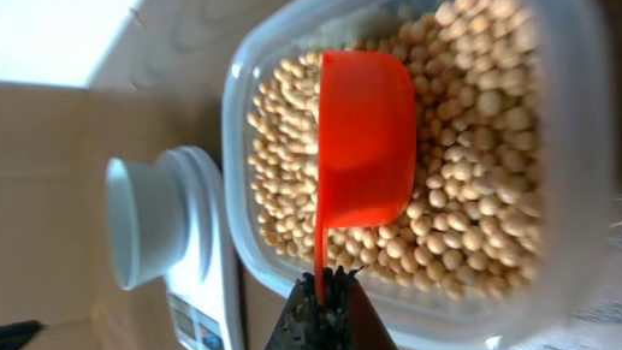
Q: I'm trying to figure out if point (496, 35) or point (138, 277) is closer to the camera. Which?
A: point (496, 35)
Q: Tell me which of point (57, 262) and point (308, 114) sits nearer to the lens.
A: point (308, 114)
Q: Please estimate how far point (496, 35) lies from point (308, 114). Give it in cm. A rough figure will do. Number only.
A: 9
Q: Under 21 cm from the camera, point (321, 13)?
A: Yes
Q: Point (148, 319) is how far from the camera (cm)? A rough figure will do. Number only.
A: 62
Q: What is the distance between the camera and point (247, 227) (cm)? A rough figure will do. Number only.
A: 20
